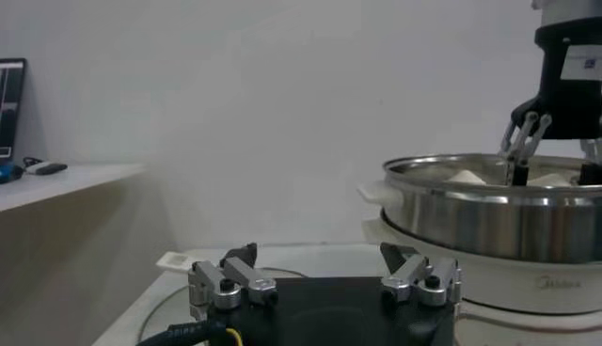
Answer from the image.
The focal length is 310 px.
Depth of the spot at column 19, row 196 from the viewer? No need to be exact. Answer: 400 mm
Is the steamer located at column 490, row 221 or the white table located at column 310, row 255 the nearer one? Answer: The steamer
Can you tell how far the spot at column 24, row 15 is from the camera? No need to be exact. Answer: 665 mm
